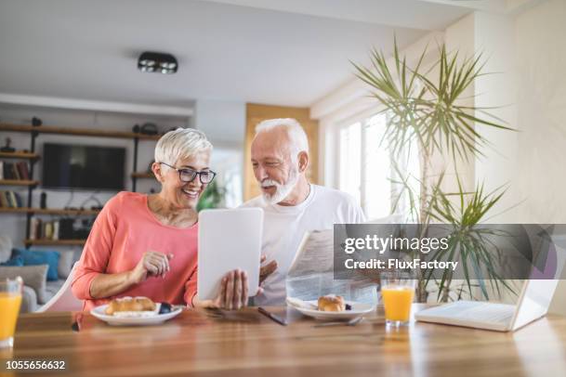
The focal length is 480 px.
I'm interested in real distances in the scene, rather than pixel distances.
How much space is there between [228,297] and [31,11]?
3451mm

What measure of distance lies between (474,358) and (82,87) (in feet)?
19.4

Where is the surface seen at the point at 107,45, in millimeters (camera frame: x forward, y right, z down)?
(4416, -1616, -1312)

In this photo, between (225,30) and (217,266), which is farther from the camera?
(225,30)

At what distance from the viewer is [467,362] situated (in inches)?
35.8

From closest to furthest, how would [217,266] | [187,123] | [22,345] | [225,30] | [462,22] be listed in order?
[22,345]
[217,266]
[462,22]
[225,30]
[187,123]

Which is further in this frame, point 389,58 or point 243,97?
point 243,97

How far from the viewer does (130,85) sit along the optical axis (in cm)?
575

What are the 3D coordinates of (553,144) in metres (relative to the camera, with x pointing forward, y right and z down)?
(2.94, 1.65, -0.27)

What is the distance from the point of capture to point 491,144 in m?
3.23

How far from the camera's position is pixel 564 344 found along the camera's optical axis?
108 cm

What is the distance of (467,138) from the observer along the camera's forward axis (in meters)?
3.34

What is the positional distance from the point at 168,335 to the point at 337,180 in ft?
18.1

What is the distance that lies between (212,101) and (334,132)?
1688 millimetres

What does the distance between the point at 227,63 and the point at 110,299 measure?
3.56 metres

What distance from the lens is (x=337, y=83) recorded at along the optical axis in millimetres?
5497

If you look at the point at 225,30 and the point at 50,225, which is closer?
the point at 225,30

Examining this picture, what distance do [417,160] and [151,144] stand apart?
435 cm

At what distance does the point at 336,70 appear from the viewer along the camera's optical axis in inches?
197

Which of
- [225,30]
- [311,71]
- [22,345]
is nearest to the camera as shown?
[22,345]

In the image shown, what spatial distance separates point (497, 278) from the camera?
2.64 metres

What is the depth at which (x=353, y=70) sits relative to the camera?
495 cm

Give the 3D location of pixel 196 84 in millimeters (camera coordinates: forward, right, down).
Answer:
(5620, -1011, -1224)
